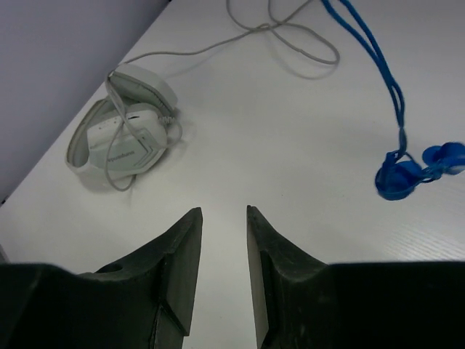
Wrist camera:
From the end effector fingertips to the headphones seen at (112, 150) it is 0.270 metres.
